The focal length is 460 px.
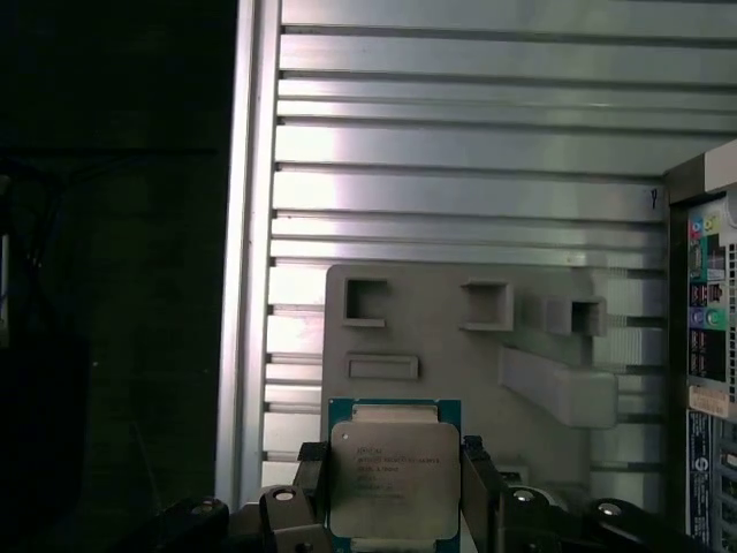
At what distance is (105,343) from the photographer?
1218 mm

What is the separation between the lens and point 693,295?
1.157 feet

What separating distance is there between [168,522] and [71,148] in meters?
1.431

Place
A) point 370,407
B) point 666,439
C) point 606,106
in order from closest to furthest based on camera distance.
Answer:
1. point 370,407
2. point 666,439
3. point 606,106

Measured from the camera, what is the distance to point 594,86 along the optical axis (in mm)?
386

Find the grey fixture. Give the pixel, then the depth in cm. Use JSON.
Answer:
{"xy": [462, 346], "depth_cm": 36.9}

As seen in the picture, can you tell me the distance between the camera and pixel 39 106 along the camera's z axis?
4.078ft

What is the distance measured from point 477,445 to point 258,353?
25.9cm

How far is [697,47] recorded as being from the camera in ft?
1.273

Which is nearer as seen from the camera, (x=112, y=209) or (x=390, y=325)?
(x=390, y=325)

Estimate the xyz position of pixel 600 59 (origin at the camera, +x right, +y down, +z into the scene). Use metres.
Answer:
(0.201, -0.190, 0.387)

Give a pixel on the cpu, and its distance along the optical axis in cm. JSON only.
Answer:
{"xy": [392, 478], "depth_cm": 14.9}

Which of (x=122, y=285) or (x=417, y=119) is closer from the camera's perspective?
(x=417, y=119)

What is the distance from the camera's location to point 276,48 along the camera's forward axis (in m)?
0.388

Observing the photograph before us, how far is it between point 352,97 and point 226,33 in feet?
3.514

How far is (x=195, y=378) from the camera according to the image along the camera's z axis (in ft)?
3.973

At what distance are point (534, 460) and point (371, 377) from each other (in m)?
0.148

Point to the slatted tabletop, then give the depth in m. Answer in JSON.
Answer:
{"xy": [462, 151], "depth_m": 0.384}

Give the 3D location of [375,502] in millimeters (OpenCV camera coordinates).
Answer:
(3, 73, 149)

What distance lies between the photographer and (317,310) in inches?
15.00
